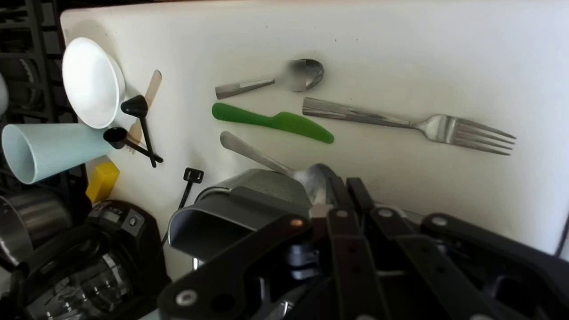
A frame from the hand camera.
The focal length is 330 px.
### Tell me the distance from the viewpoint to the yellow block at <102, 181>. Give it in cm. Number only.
57.9

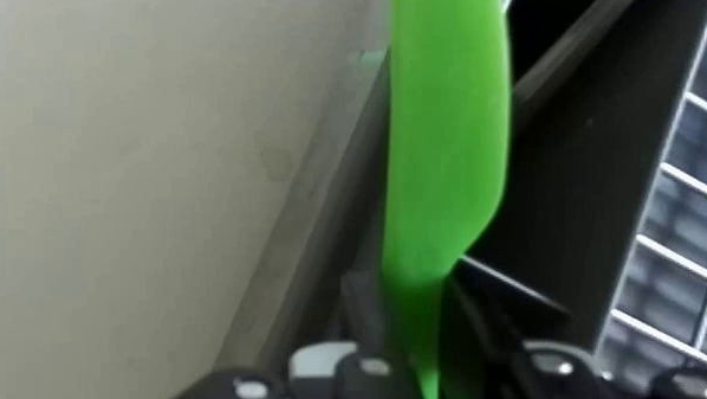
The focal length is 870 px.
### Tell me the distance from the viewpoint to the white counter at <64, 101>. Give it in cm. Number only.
31.4

